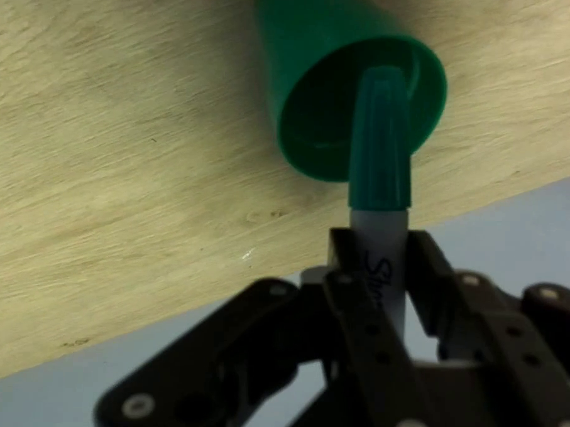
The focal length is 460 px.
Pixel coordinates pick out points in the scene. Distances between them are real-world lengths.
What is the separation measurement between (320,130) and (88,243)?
22.1cm

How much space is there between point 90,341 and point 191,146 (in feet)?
0.824

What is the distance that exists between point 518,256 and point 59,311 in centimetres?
61.3

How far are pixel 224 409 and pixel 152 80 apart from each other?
22.2 cm

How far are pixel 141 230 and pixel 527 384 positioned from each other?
31.1cm

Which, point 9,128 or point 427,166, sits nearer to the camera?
point 9,128

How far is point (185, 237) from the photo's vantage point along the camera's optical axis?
368mm

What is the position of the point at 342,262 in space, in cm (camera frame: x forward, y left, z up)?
(14.0, -1.7, -1.5)

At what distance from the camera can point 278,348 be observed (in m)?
0.118

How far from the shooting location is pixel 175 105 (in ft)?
0.919

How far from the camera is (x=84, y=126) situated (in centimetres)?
27.7

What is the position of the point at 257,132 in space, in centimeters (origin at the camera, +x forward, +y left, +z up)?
(30.9, 1.9, 5.4)

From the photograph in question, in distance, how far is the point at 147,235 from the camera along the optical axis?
35.6 centimetres

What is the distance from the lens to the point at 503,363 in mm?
87

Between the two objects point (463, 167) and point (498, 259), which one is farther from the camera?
point (498, 259)

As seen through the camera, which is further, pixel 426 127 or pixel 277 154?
pixel 277 154

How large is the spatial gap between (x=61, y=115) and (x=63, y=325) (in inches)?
8.96

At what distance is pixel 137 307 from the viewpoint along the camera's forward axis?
42.0cm

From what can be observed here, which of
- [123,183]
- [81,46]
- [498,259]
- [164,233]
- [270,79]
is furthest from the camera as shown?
[498,259]

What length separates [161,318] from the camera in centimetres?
44.2

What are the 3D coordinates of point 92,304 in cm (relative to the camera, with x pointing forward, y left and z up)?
(40.3, 16.8, -8.0)

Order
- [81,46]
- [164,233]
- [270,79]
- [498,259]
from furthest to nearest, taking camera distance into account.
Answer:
1. [498,259]
2. [164,233]
3. [81,46]
4. [270,79]

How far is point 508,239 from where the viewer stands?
69.7cm
